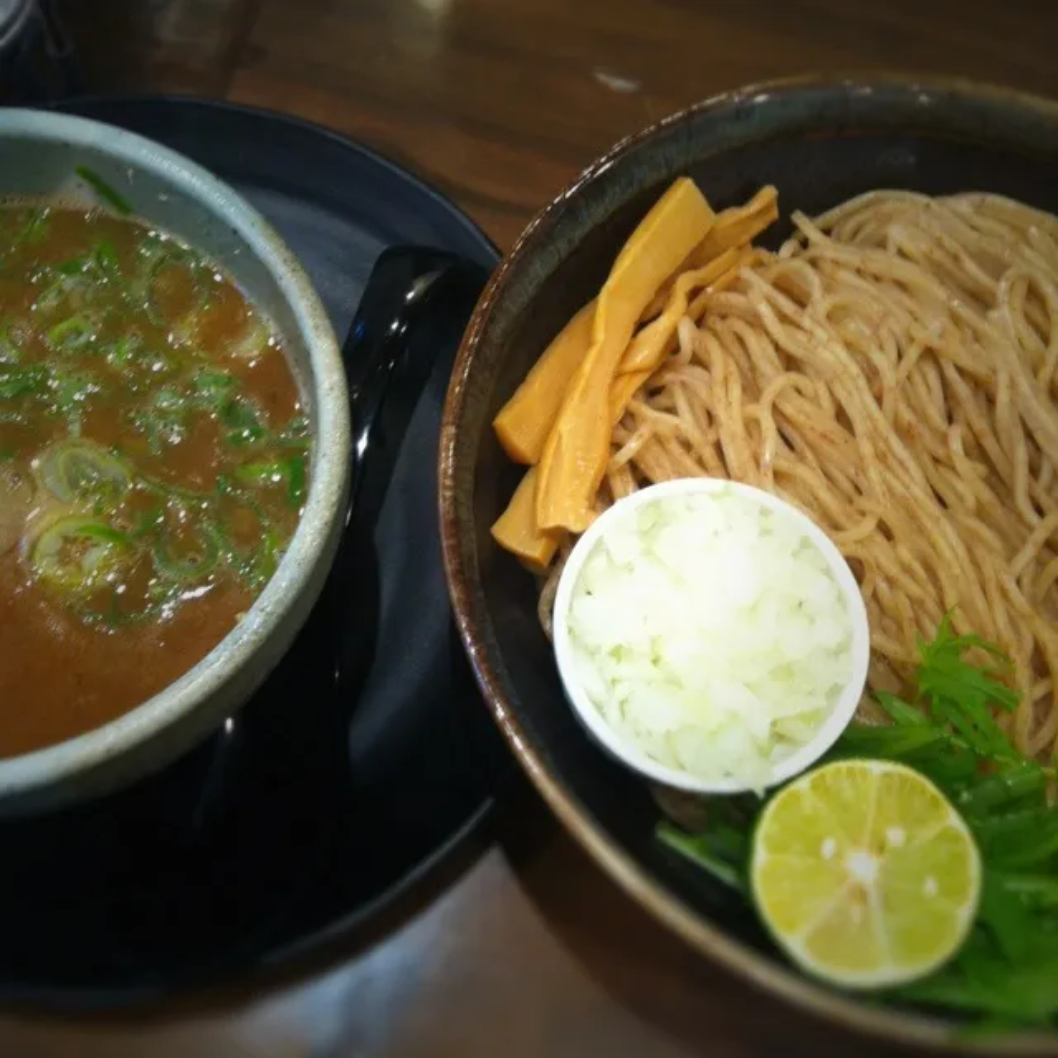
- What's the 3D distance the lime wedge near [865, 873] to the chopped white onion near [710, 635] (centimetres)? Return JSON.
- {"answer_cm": 5.4}
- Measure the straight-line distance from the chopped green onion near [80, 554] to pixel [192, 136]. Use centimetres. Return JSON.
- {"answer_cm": 12.4}
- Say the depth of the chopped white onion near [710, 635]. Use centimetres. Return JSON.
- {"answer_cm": 29.7}
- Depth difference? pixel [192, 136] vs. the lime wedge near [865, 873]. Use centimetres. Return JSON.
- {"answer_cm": 8.1}
